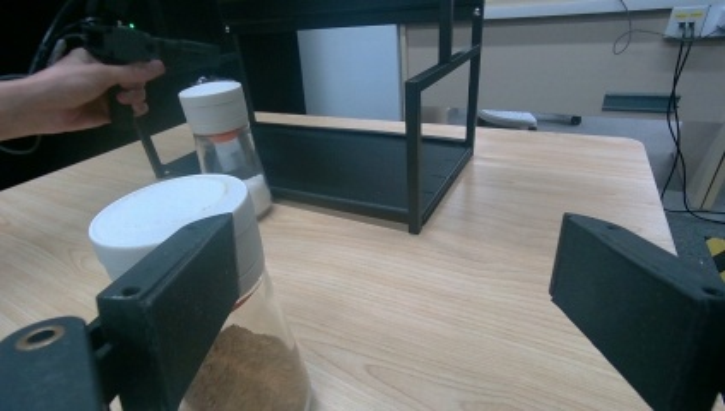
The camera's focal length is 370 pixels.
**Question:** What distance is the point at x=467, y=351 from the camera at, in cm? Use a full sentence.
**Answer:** Looking through the camera, the point at x=467, y=351 is about 24.5 cm away.

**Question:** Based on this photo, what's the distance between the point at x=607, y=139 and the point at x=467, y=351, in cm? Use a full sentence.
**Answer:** Measured in 3D, the distance from the point at x=607, y=139 to the point at x=467, y=351 is 48.1 cm.

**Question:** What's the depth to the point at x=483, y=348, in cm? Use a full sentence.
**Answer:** From the lens, the point at x=483, y=348 is about 24.7 cm away.

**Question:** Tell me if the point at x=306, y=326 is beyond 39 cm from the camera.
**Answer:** no

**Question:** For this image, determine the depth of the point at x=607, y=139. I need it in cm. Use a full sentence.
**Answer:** The camera is separated from the point at x=607, y=139 by 56.2 cm.

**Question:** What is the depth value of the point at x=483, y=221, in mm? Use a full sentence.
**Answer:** The point at x=483, y=221 sits 386 mm from the camera.

